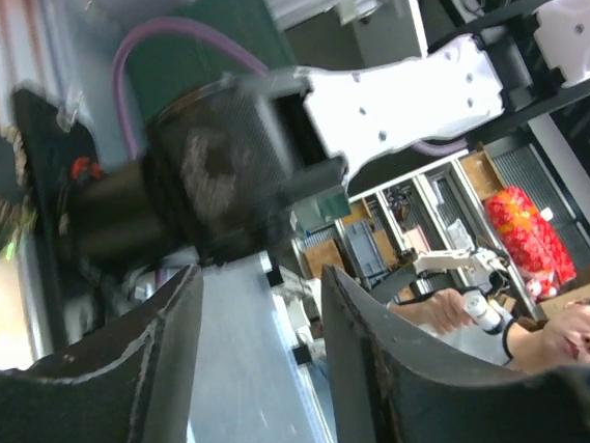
Query: please estimate depth for the surface at (222, 116)
Result: approximately 19.8 cm
Query: From the camera, how far is the surface at (21, 89)?
Result: approximately 24.8 cm
Query: Estimate the distance between the camera and the surface at (337, 333).
Result: approximately 12.0 cm
Query: Find which of the surface at (312, 319) and the surface at (481, 72) lies farther from the camera.
Result: the surface at (312, 319)
Query: Please tell me the depth of the surface at (443, 115) as seen from the camera.
Result: approximately 29.1 cm
Query: From this vantage point, how far off is the surface at (138, 343)?
Result: approximately 8.2 cm
